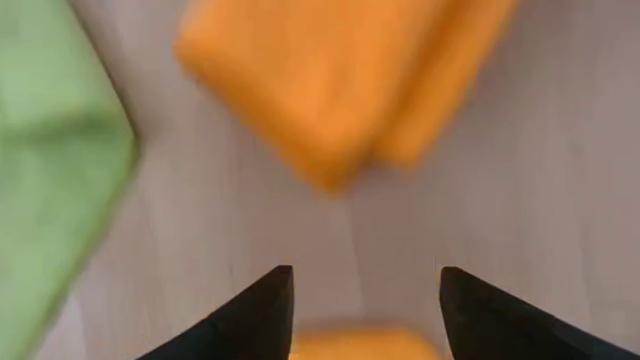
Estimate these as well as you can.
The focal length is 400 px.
If a spotlight crossed the photo starting at the right edge, would it light the lime green towel located at (38, 135) after or before lighting the centre? After.
If this image were split down the middle into two tiles, which tile would lack the part of the lime green towel located at (38, 135), left or right? Right.
